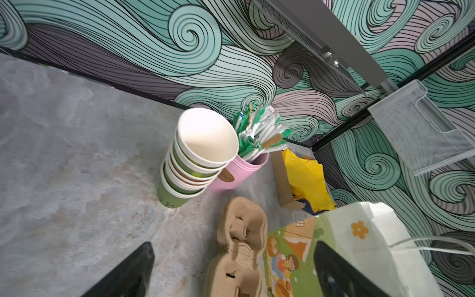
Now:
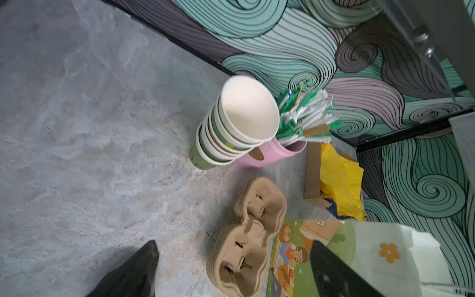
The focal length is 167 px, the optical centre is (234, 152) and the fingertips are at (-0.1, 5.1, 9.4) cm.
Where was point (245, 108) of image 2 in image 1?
[204, 136]
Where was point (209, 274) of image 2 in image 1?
out of view
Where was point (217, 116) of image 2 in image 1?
[178, 149]
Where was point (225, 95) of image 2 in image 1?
[183, 128]
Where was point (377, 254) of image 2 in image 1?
[352, 234]
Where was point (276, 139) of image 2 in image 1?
[240, 157]
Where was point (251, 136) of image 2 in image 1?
[216, 160]
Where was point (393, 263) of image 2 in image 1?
[365, 237]
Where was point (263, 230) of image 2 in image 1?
[250, 250]
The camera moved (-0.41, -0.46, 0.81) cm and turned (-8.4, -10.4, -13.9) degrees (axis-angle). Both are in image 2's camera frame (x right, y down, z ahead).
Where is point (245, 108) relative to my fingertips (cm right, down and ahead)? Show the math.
In image 1: (204, 136)
Lens distortion: small
Without the rotation = (204, 136) rotated by (8.4, 10.4, 13.9) degrees = (242, 108)
Shift in x = 242 - 245 = -3 px, too small to triangulate
Depth ~ 24.2 cm
Right of the camera ~ 1.7 cm
Down from the camera ~ -6.0 cm
From the fingertips = (right, down, depth) - fingertips = (1.7, -6.0, 24.2) - (-0.1, 5.1, 9.4) = (1.8, -11.1, 14.8) cm
Between the fingers? no
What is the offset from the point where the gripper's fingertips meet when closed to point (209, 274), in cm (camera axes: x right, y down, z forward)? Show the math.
In image 1: out of view, so can't triangulate
Depth ~ 28.9 cm
Right of the camera ~ -4.3 cm
Down from the camera ~ 19.7 cm
From the fingertips = (right, down, depth) - fingertips = (-4.3, 19.7, 28.9) - (-0.1, 5.1, 9.4) = (-4.2, 14.6, 19.5) cm
Between the fingers? no
